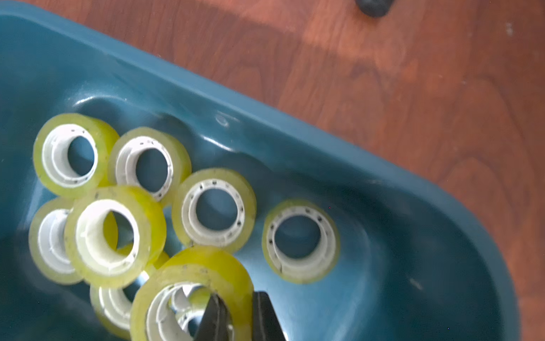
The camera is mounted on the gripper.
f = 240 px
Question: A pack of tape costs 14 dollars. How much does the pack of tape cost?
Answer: The pack of tape costs 14 dollars.

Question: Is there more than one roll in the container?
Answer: Yes, there are several.

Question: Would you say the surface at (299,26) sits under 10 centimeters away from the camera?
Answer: no

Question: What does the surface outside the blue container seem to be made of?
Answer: It seems to be made of wood.

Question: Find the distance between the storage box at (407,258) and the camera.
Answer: 12.6 centimeters

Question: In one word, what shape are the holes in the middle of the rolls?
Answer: Round

